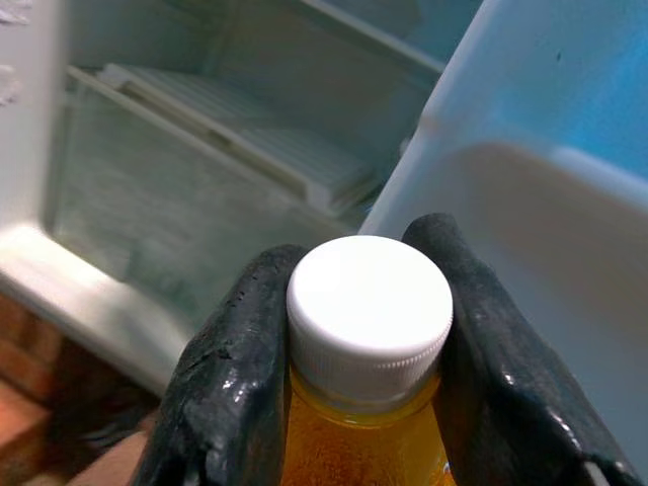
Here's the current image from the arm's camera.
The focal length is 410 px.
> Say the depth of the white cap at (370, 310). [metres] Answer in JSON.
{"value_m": 0.065}
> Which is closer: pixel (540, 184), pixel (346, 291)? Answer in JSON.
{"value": "pixel (346, 291)"}
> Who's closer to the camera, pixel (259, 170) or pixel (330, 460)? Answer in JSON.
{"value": "pixel (330, 460)"}
